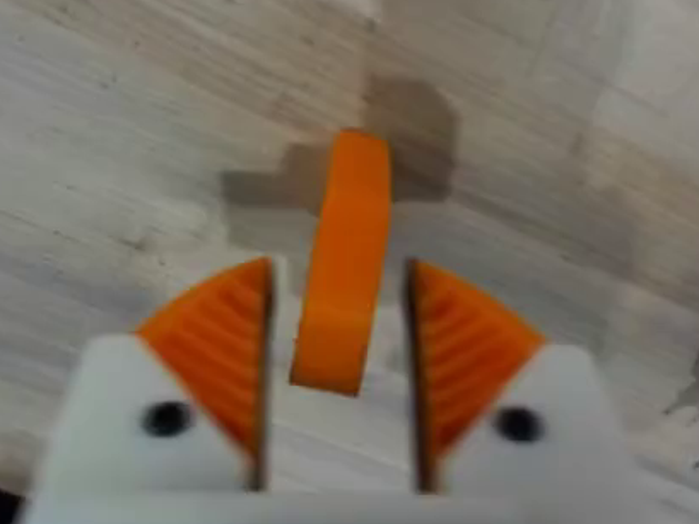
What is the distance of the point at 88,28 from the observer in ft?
0.683

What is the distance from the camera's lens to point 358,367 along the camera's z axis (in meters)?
0.168

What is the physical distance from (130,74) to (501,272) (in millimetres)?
160

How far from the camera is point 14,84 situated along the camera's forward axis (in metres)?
0.219

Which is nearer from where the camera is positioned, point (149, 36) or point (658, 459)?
point (149, 36)

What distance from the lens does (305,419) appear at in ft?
1.009

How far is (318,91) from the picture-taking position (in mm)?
218

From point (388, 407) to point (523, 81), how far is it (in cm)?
16.3

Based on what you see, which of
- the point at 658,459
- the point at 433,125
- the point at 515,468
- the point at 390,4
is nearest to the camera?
the point at 515,468

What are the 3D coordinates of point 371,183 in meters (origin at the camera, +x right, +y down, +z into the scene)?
(0.007, -0.024, 0.191)

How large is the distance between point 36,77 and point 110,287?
0.091 metres

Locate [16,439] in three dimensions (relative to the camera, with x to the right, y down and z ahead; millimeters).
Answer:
(-174, 93, 323)

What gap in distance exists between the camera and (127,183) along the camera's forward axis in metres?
0.239

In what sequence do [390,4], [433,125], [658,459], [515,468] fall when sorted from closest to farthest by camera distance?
[515,468] → [390,4] → [433,125] → [658,459]

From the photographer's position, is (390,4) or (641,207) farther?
(641,207)

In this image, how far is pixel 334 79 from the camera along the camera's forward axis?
0.215 meters

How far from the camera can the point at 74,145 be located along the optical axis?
0.758ft

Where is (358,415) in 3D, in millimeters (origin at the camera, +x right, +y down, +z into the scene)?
(4, 75, 305)

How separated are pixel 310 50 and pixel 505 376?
0.123 meters

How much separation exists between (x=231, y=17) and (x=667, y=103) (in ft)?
0.494

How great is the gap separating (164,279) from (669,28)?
0.208 m

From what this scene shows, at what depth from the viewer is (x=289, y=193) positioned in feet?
0.787

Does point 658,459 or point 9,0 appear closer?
point 9,0
